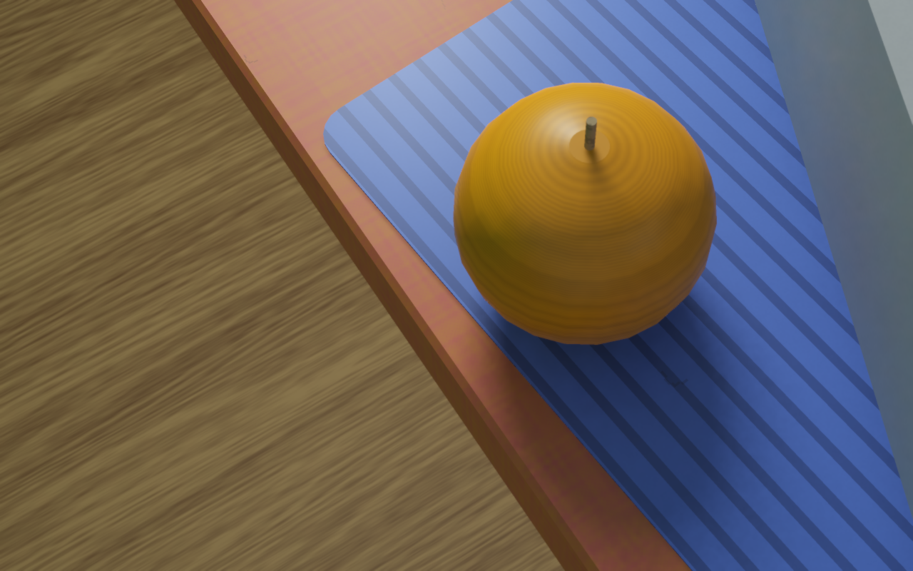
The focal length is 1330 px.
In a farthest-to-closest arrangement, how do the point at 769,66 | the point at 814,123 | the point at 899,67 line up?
the point at 769,66, the point at 814,123, the point at 899,67

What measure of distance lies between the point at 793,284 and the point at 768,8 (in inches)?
3.51

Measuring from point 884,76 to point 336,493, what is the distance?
0.925 meters

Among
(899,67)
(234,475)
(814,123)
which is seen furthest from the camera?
(234,475)

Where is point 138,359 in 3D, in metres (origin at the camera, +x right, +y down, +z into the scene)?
(-0.300, 0.069, 1.254)

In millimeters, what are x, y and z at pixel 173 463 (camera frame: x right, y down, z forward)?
(-255, 161, 1203)

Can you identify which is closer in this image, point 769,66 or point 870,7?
point 870,7

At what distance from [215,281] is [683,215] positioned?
3.329 feet

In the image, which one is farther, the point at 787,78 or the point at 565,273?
the point at 787,78

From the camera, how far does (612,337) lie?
0.333m

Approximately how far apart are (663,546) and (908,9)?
143 mm

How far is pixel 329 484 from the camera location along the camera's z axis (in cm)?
118.7

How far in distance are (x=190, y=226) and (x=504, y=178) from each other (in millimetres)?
1040

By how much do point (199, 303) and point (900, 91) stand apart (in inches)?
40.87

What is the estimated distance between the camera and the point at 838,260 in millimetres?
365

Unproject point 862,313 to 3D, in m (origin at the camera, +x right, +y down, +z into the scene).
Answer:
(0.107, 0.007, 0.351)

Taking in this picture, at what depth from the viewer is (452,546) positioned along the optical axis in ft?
3.794

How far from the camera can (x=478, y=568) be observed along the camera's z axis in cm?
114.6

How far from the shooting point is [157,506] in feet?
3.885

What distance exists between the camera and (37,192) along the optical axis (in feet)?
4.422

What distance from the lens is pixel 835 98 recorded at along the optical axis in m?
0.349

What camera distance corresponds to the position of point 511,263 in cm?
31.9

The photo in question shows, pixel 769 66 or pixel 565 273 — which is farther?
pixel 769 66
